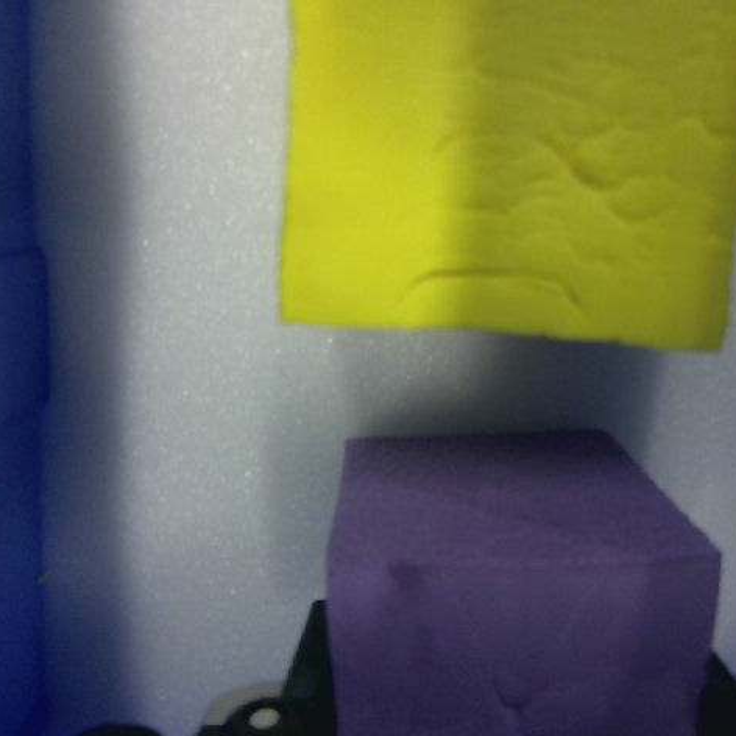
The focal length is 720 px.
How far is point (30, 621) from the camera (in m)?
0.158
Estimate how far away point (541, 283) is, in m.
0.093
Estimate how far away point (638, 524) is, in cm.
11.8
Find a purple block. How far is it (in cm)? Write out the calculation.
Position in the image: (520, 577)
Edges: (326, 590), (718, 590)
Apparent size = 718 − 326 = 392 px
True size ≈ 5.9 cm
Distance from the camera = focal length × true size / apparent size = 720 × 5.9 / 392 = 10.8 cm
